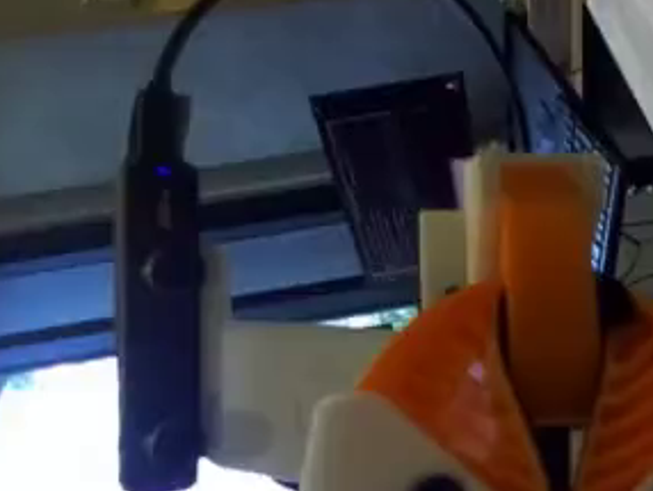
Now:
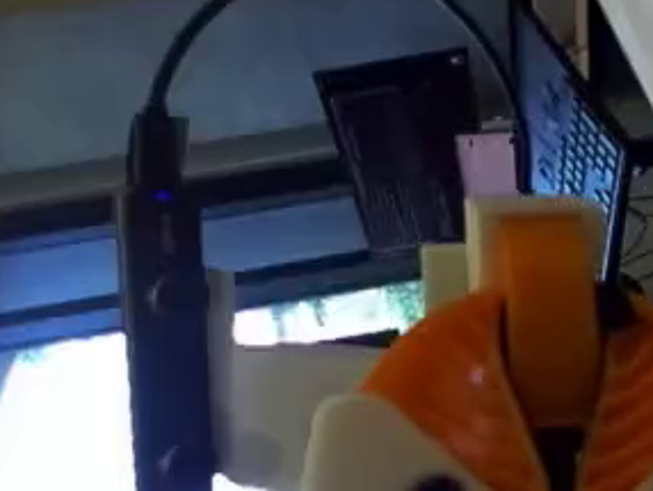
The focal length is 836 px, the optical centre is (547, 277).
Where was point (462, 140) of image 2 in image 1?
[457, 163]
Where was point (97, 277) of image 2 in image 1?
[90, 302]
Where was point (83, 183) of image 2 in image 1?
[78, 209]
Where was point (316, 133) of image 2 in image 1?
[312, 160]
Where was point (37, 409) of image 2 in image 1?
[26, 436]
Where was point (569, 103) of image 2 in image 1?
[564, 121]
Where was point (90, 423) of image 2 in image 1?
[79, 450]
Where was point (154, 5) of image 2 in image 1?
[152, 31]
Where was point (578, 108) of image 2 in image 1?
[574, 126]
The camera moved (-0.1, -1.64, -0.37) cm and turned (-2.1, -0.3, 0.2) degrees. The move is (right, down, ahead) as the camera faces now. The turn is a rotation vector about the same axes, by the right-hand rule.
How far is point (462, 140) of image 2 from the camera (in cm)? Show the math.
Same point in image 1: (457, 163)
Lens distortion: small
With the camera's turn undone = (457, 163) rotated by (2.1, 0.3, -0.2) degrees = (460, 132)
Shift in y = 132 − 140 = -8 px, too small to triangulate
Estimated depth ≈ 181.6 cm
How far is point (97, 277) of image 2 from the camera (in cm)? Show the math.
Same point in image 1: (90, 302)
Lens distortion: small
With the camera's turn undone = (90, 302) rotated by (2.1, 0.3, -0.2) degrees = (96, 273)
Shift in y = 273 − 277 = -4 px, too small to triangulate
Estimated depth ≈ 286.9 cm
